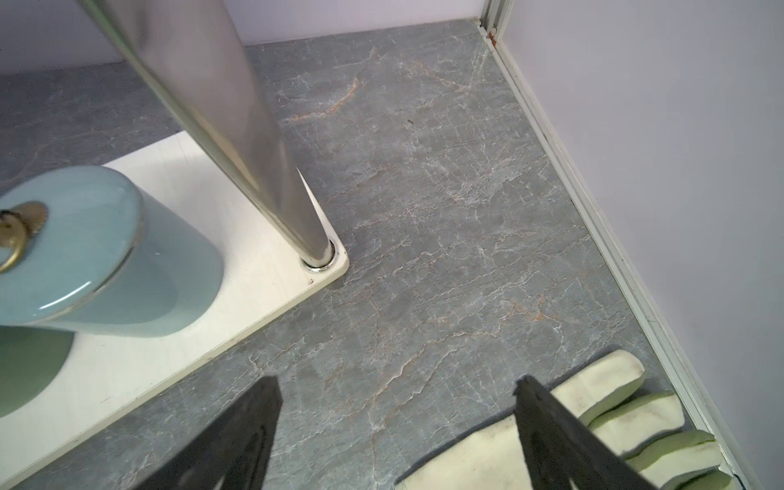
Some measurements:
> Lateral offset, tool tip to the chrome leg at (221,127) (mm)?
left 61
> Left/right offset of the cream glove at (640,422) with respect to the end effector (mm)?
right 215
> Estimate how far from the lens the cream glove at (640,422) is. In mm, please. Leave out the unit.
241
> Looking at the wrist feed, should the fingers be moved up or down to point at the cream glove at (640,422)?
down
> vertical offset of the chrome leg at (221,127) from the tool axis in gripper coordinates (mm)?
up 78
